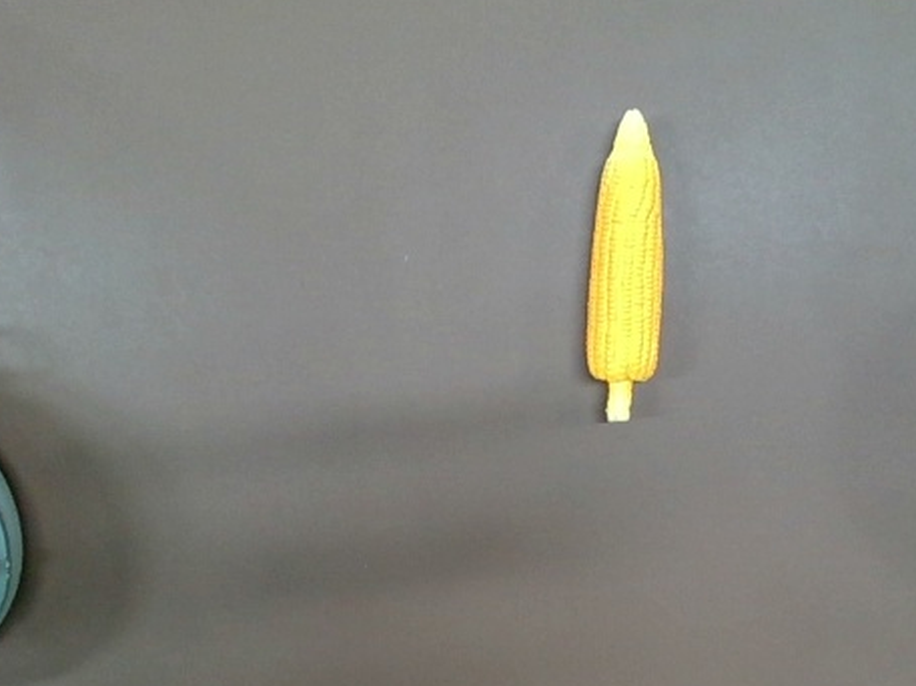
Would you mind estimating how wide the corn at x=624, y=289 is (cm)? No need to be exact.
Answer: Approximately 5 cm.
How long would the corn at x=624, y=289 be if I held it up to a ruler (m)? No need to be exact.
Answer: Approximately 0.21 m.
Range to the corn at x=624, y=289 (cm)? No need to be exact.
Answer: Approximately 53 cm.
